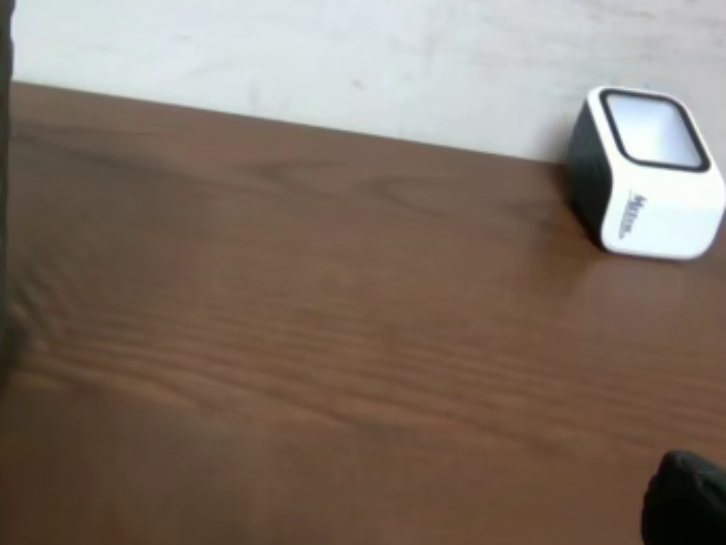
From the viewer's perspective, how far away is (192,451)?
29.7cm

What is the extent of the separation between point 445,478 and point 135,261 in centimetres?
21.6

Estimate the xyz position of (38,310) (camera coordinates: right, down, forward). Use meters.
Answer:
(-0.172, 0.020, 0.351)

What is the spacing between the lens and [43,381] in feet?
1.02

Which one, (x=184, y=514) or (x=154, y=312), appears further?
(x=154, y=312)

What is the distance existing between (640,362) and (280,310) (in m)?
0.21

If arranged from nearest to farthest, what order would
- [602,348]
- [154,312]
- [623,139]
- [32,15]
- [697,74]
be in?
[154,312] < [602,348] < [623,139] < [32,15] < [697,74]

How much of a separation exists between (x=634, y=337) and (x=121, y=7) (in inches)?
18.43

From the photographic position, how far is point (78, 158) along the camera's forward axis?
48.8cm

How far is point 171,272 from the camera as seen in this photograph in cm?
39.7

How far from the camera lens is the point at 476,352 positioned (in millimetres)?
389

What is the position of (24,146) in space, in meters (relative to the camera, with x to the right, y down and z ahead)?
(-0.252, -0.094, 0.488)

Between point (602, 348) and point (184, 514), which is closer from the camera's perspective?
point (184, 514)

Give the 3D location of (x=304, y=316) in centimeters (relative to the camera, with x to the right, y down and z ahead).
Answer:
(-3.4, 2.5, 38.7)

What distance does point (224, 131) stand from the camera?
0.57m

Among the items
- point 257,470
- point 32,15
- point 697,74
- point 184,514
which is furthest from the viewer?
point 697,74

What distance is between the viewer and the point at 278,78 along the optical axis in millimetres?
589

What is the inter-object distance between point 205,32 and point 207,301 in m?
0.29

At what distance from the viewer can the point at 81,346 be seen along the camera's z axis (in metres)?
0.34

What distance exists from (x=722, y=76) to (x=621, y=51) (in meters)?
0.09

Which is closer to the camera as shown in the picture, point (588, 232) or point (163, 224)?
point (163, 224)

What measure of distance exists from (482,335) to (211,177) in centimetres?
23.2

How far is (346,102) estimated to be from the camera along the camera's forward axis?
60.1cm
